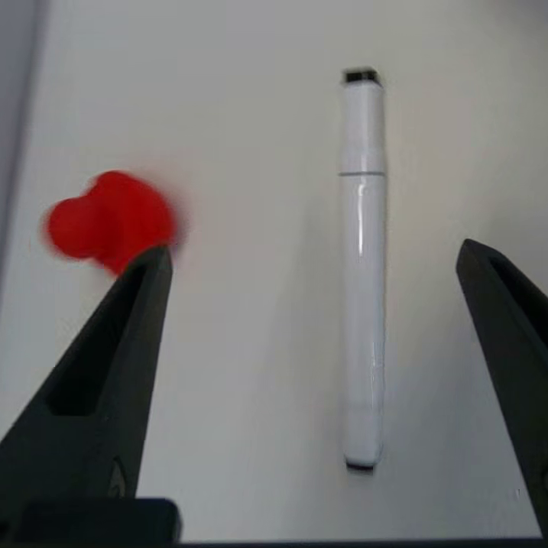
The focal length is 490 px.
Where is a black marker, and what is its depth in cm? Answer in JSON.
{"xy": [363, 267], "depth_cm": 20.4}
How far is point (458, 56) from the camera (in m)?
0.179
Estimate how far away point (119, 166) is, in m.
0.245
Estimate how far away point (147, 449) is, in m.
0.265
